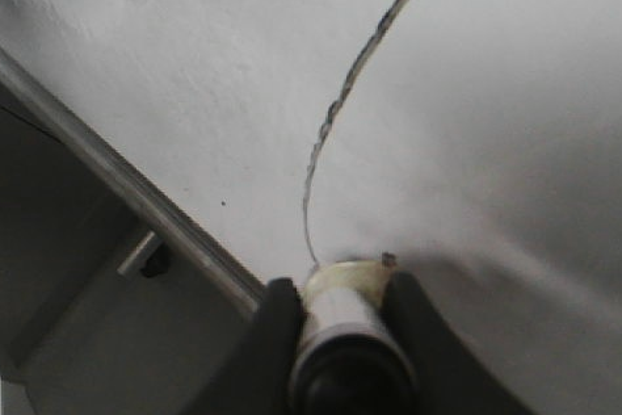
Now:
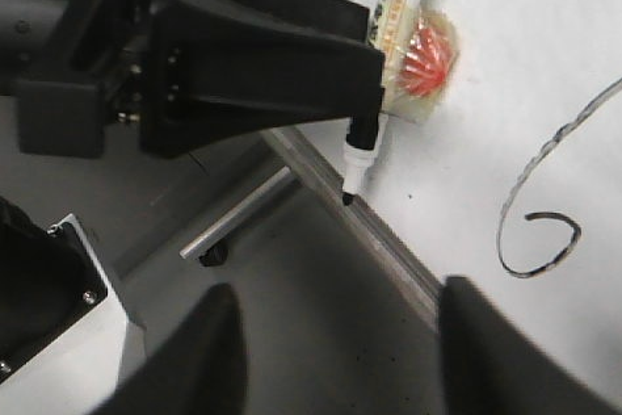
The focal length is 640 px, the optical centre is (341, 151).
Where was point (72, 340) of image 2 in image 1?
out of view
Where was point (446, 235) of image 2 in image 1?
[263, 240]
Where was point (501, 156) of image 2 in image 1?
[287, 147]
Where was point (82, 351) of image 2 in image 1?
out of view
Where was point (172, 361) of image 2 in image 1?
on the gripper
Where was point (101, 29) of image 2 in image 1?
moved
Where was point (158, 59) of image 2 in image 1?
moved
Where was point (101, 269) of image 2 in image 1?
out of view
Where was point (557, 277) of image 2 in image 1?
hidden
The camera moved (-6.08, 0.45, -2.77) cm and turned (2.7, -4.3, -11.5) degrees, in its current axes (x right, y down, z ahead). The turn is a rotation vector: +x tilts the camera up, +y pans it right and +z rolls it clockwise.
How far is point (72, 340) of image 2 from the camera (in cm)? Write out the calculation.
Same point in image 1: out of view, so can't triangulate
Estimated depth: about 43.9 cm
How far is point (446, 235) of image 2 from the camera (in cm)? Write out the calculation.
Same point in image 1: (263, 240)
Lens distortion: small
Without the rotation = (263, 240) rotated by (-2.7, 4.3, 11.5) degrees = (292, 257)
Shift in x = 292 - 446 = -154 px
Pixels from centre = 292 - 341 = -49 px
Depth = (focal length * move right - pixels from centre * move ahead) / shift = (640 * (-6.08) - (-49) * (-2.77)) / (-154) = (-3891.2 - 135.73) / (-154) = -4026.93 / (-154) = 26.1 cm
